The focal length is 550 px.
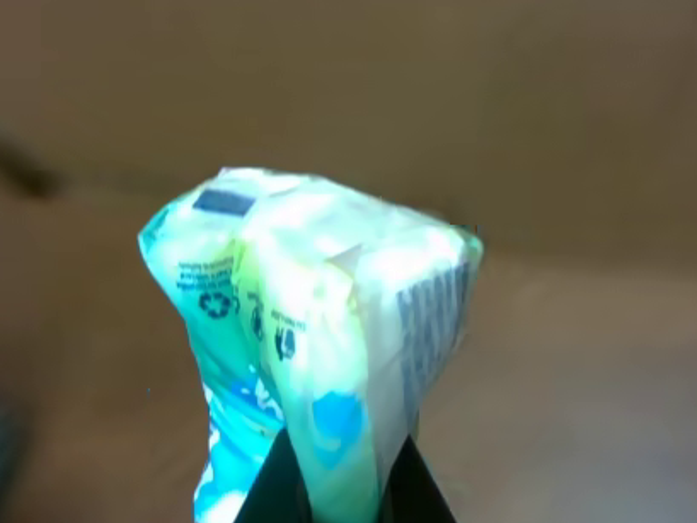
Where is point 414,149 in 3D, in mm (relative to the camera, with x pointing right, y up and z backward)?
(54, 90, -442)

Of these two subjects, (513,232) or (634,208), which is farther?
(513,232)

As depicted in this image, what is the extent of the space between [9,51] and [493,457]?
572mm

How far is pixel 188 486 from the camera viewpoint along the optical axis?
1.629ft

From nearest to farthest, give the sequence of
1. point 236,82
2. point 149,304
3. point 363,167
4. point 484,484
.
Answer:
point 484,484 < point 236,82 < point 363,167 < point 149,304

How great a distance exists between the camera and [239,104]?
47.4 centimetres

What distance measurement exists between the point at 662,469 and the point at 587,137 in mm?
245

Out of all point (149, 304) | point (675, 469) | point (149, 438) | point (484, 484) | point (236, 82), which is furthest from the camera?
point (149, 304)

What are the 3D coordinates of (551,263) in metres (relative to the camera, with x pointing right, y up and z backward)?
(0.185, -0.001, -0.498)

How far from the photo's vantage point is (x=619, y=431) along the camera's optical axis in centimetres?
41.3

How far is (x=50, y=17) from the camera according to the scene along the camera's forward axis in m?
0.464

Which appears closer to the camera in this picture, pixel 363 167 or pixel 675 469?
pixel 675 469

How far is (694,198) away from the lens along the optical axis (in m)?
0.387

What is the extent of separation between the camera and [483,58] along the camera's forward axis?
0.344 m

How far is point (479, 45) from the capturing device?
1.100 feet

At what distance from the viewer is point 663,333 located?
43.8 cm

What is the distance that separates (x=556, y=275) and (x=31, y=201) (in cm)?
69.7

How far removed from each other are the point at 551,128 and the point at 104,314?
20.07 inches

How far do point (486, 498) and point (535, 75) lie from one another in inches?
12.82

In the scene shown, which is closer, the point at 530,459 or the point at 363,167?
the point at 530,459

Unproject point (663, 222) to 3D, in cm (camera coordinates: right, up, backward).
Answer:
(24.5, 3.0, -41.9)

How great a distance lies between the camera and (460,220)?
50.6cm

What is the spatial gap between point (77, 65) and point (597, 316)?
51.5 centimetres
